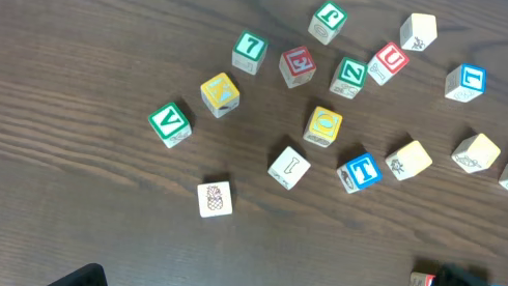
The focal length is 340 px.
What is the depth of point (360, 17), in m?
0.422
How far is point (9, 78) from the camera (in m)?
0.355
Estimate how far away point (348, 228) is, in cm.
36.2
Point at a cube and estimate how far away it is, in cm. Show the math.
Position in the image: (171, 124)
Edges: (160, 109), (181, 140)
Size in the image = √((181 − 160)² + (140 − 109)²) = 37 px
True size ≈ 3.7 cm
Distance from the camera = focal length × true size / size in the image = 340 × 3.7 / 37 = 34.0 cm
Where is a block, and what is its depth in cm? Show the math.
Position in the image: (219, 91)
Edges: (206, 105), (234, 85)
Size in the image = √((234 − 206)² + (105 − 85)²) = 34 px
True size ≈ 3.5 cm
Distance from the camera = focal length × true size / size in the image = 340 × 3.5 / 34 = 35.0 cm
